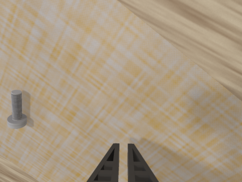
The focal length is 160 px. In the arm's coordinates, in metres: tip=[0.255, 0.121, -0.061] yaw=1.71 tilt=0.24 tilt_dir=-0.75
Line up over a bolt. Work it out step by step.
Bolt: pixel (16, 111)
Spot straight below the gripper: (129, 131)
Offset right in the picture ≈ -0.097 m
Offset up in the picture ≈ 0.013 m
Picture right, in the arm's axes = (cos(yaw), sin(yaw)) = (cos(1.71), sin(1.71)) = (-0.139, 0.990)
Picture up, in the arm's axes = (-sin(yaw), cos(yaw)) = (-0.990, -0.139)
Move = offset right · picture right + offset up · picture up = -0.097 · (-0.139, 0.990) + 0.013 · (-0.990, -0.139) = (0.001, -0.098) m
Goal = tip + move = (0.255, 0.121) + (0.001, -0.098) = (0.256, 0.023) m
Distance to move = √(0.001² + (-0.098)²) = 0.098 m
Lined up before moving (within 0.02 m)? 0.098 ≥ 0.02, so no
